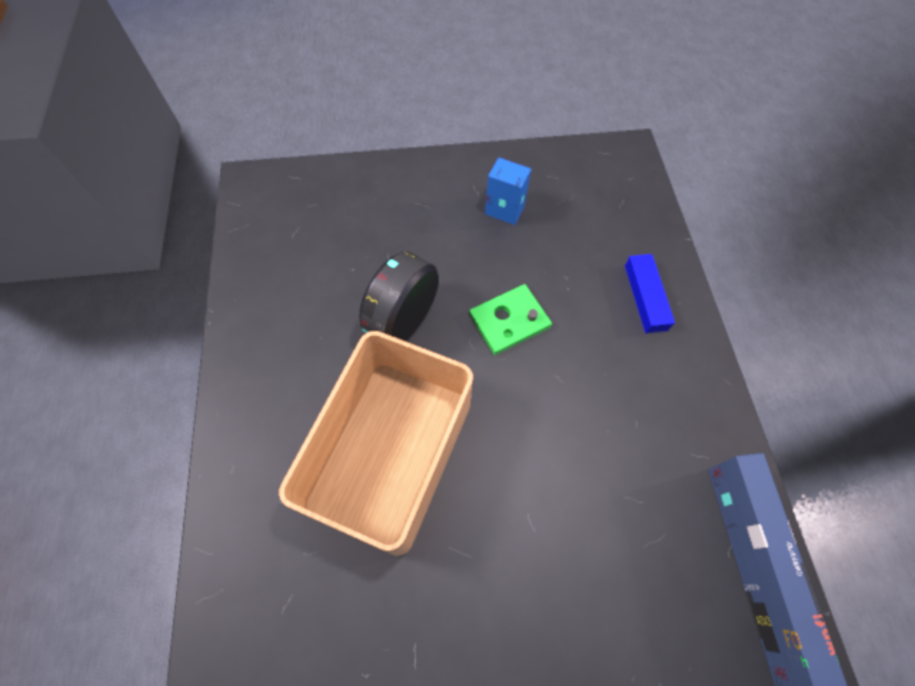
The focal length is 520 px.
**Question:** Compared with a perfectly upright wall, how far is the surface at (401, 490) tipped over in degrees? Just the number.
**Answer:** 90

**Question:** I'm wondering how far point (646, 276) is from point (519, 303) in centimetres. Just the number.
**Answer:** 13.2

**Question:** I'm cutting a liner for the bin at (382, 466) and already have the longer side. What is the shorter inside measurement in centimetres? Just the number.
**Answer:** 9.3

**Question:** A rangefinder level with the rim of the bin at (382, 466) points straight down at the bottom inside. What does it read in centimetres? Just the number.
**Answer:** 6.6

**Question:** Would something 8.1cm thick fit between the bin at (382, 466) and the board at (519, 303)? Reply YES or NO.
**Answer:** NO

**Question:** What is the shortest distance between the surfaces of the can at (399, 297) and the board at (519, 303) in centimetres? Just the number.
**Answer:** 3.6

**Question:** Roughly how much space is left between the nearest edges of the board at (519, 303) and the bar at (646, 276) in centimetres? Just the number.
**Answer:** 9.2

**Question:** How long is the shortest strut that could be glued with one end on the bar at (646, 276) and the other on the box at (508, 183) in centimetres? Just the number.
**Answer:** 12.5

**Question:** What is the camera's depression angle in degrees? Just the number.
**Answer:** 65

